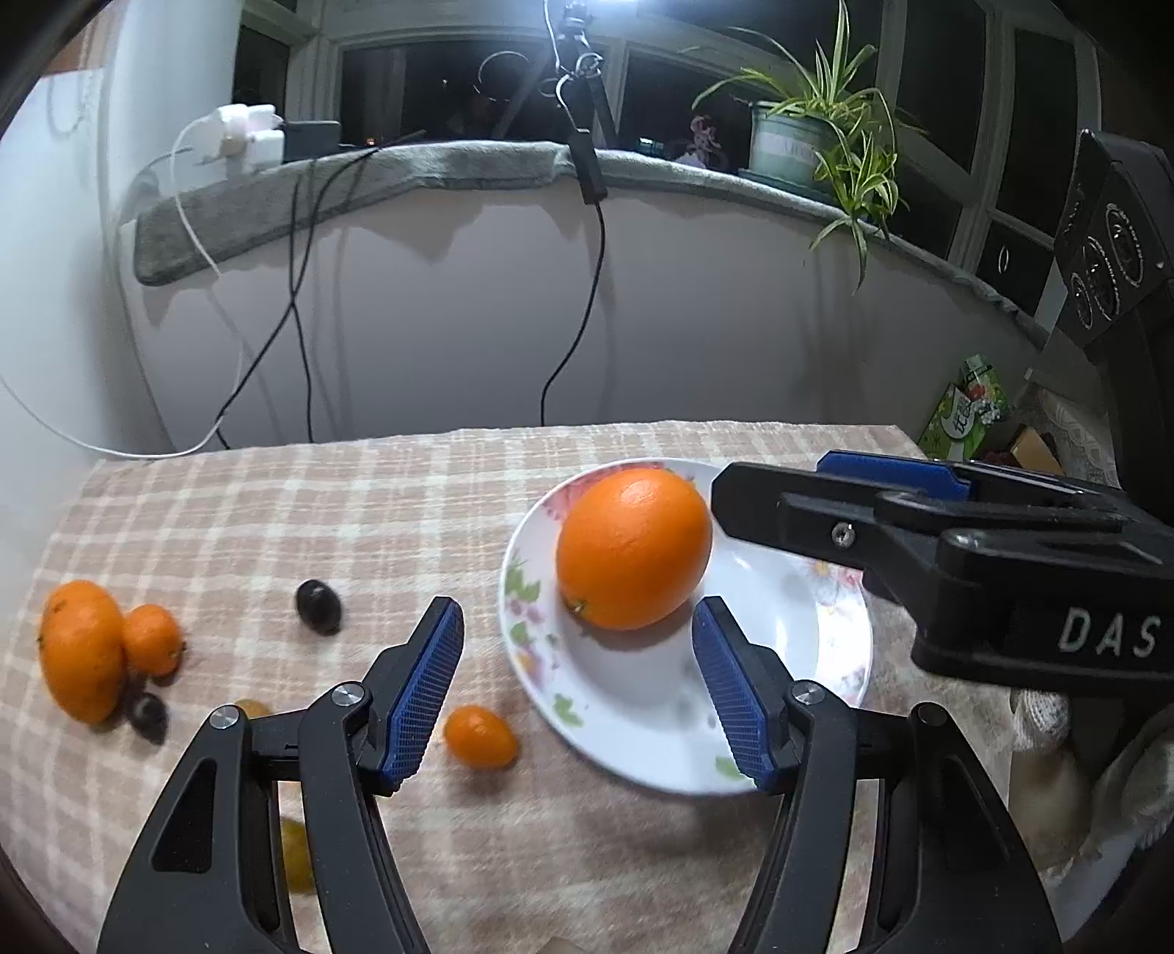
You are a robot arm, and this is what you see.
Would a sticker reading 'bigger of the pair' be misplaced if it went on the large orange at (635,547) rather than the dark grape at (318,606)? no
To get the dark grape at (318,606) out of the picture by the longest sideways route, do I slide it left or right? right
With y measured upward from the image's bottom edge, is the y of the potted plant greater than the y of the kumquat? yes
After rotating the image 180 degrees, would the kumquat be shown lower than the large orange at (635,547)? no
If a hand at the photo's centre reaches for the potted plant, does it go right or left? right
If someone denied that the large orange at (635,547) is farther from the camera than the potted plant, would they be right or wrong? right
